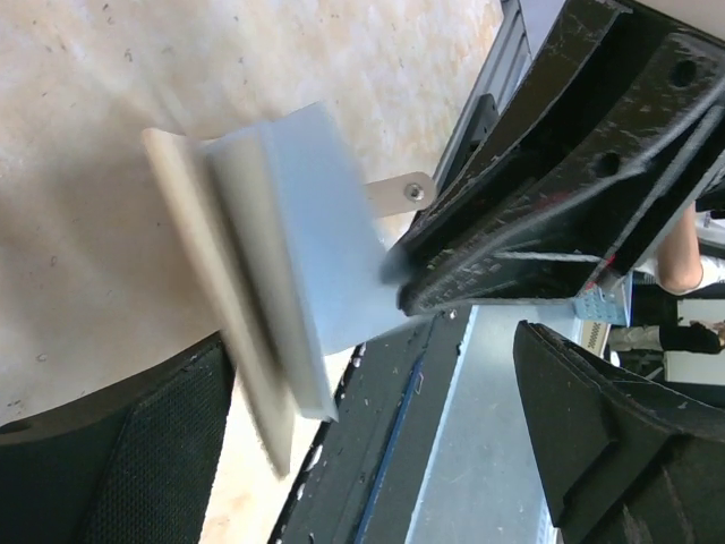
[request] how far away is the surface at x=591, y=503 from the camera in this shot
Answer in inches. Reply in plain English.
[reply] The depth of the surface at x=591, y=503 is 3.7 inches.
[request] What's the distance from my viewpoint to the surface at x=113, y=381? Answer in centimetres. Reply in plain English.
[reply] From the lens, the surface at x=113, y=381 is about 16.6 centimetres away.
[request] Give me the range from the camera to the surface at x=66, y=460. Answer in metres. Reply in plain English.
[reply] The distance between the lens and the surface at x=66, y=460 is 0.066 metres.
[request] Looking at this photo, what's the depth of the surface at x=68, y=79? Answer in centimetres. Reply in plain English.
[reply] The surface at x=68, y=79 sits 15.6 centimetres from the camera.
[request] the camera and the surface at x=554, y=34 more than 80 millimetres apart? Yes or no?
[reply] Yes.
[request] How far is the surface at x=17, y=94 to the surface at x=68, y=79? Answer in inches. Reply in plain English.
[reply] The distance separating the surface at x=17, y=94 and the surface at x=68, y=79 is roughly 0.7 inches.
